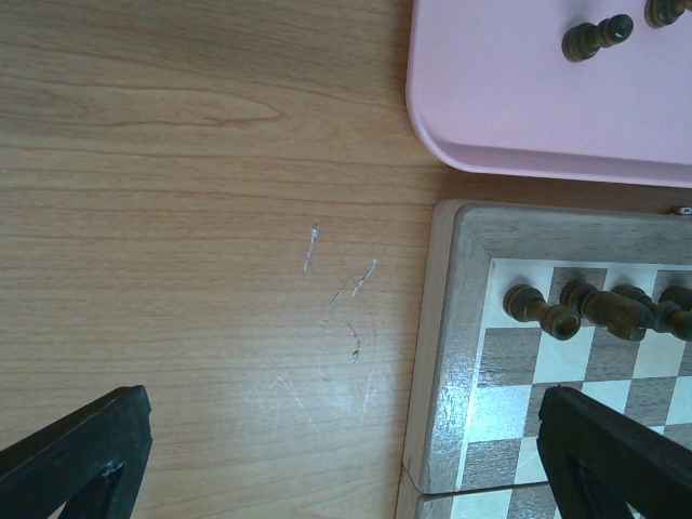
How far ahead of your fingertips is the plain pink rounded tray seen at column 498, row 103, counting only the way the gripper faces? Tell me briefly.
135 millimeters or so.
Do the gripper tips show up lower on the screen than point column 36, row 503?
No.
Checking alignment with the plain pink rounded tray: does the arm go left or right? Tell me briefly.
Right.
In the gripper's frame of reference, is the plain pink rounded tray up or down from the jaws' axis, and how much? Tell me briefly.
Roughly 56 millimeters up.
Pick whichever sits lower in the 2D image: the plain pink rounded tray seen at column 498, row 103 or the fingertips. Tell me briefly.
In the 2D image, the fingertips appear lower than the plain pink rounded tray seen at column 498, row 103.
